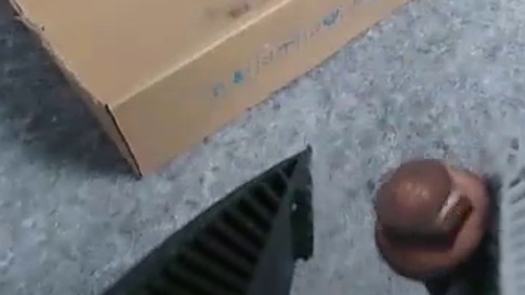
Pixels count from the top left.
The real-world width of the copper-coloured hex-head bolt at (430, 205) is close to 0.7 inches.
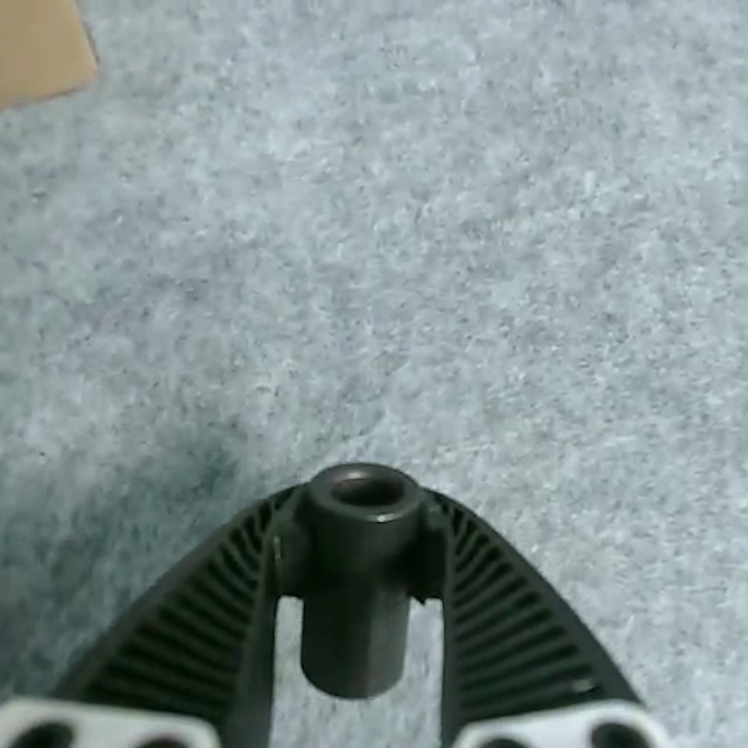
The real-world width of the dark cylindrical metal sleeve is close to 0.6 inches.
